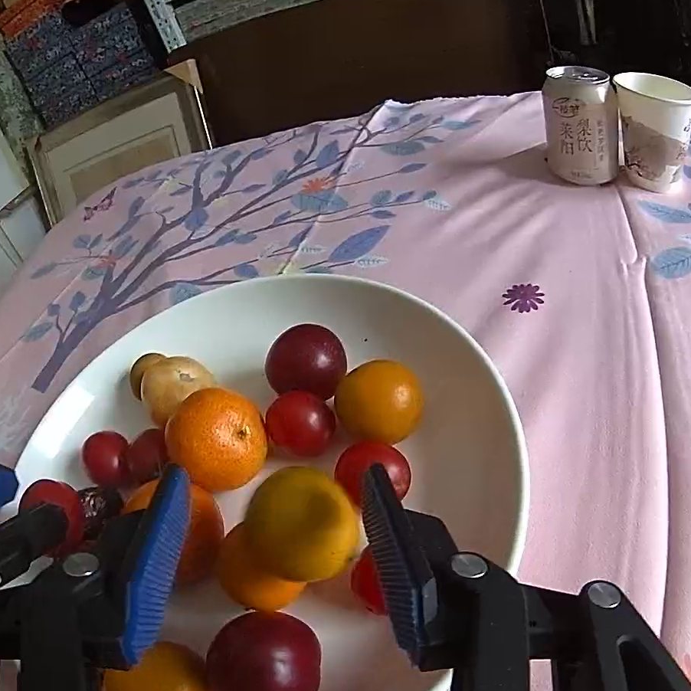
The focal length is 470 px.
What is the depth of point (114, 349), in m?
0.28
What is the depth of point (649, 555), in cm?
13.1
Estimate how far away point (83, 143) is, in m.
1.24
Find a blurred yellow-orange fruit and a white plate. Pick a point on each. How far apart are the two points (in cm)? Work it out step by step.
Blurred yellow-orange fruit: at (302, 524), depth ~ 13.8 cm
White plate: at (489, 416), depth ~ 17.5 cm
Offset in the image plane ~ 8.2 cm
Depth offset = 17.5 - 13.8 = 3.7 cm
Distance = sqrt(offset in the image plane**2 + depth offset**2) = sqrt(8.2**2 + 3.7**2) = 9.0 cm
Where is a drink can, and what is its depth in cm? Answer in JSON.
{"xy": [581, 126], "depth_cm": 27.5}
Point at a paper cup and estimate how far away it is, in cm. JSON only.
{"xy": [653, 138], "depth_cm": 24.1}
